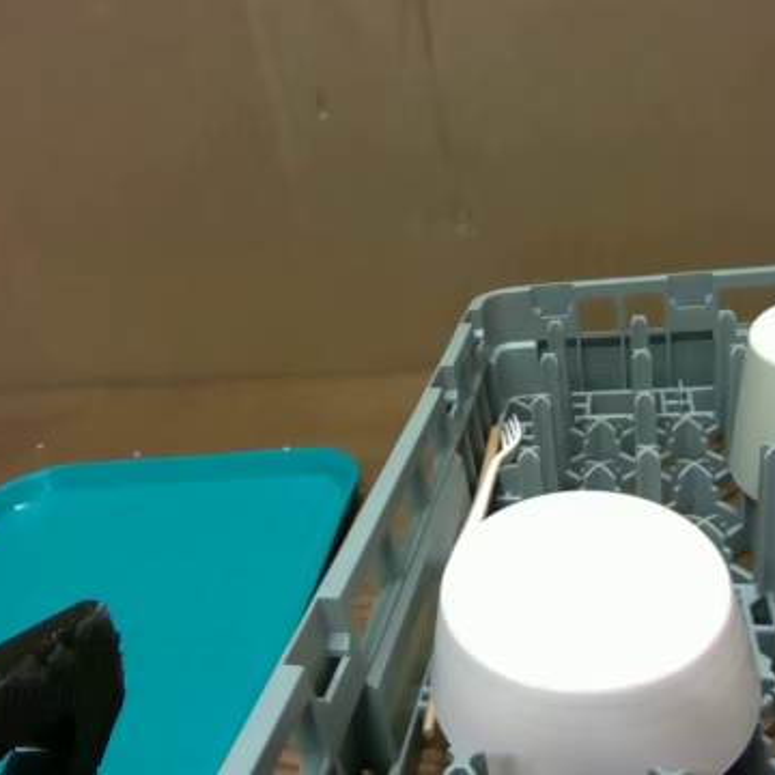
The remaining forward travel before the fingers are even with the teal serving tray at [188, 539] is 0.306 meters.
The remaining forward travel before the fingers are even with the grey rack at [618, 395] is 0.383 meters.
In the photo, the grey rack is found to the right of the gripper.
